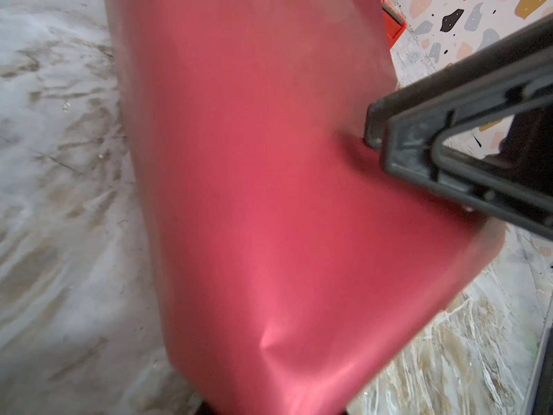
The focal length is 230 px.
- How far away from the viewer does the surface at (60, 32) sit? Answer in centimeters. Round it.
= 13
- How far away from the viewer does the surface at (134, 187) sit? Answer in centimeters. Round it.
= 12
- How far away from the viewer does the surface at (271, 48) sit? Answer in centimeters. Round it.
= 9
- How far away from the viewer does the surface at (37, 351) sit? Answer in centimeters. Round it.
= 8
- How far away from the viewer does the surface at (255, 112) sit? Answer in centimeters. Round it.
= 8
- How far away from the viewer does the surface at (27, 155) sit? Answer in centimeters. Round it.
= 10
